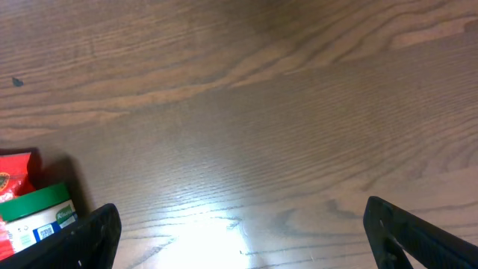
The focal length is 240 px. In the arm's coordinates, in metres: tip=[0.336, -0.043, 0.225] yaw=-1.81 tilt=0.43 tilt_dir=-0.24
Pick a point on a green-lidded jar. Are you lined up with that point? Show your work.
Green-lidded jar: pixel (39, 213)
Going straight down, the gripper lands at: (237, 159)
Offset right in the picture ≈ -0.227 m
Offset up in the picture ≈ -0.057 m
Picture right, in the arm's axes = (cos(yaw), sin(yaw)) = (cos(-1.81), sin(-1.81)) = (-0.237, -0.972)
Picture up, in the arm's axes = (-sin(yaw), cos(yaw)) = (0.972, -0.237)
Move = offset right × picture right + offset up × picture up = -0.227 × (-0.237, -0.972) + (-0.057) × (0.972, -0.237) = (-0.002, 0.234) m
Goal = tip + move = (0.336, -0.043) + (-0.002, 0.234) = (0.334, 0.191) m
Length of the move = √((-0.002)² + 0.234²) = 0.234 m
Lined up (within 0.02 m)? 0.234 ≥ 0.02, so no
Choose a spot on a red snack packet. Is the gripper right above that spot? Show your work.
Red snack packet: pixel (16, 185)
Going straight down, the gripper lands at: (237, 159)
Offset right in the picture ≈ -0.281 m
Offset up in the picture ≈ -0.033 m
Picture right, in the arm's axes = (cos(yaw), sin(yaw)) = (cos(-1.81), sin(-1.81)) = (-0.237, -0.972)
Picture up, in the arm's axes = (-sin(yaw), cos(yaw)) = (0.972, -0.237)
Move = offset right × picture right + offset up × picture up = -0.281 × (-0.237, -0.972) + (-0.033) × (0.972, -0.237) = (0.035, 0.281) m
Goal = tip + move = (0.336, -0.043) + (0.035, 0.281) = (0.371, 0.238) m
Length of the move = √(0.035² + 0.281²) = 0.283 m
Lined up (within 0.02 m)? 0.283 ≥ 0.02, so no
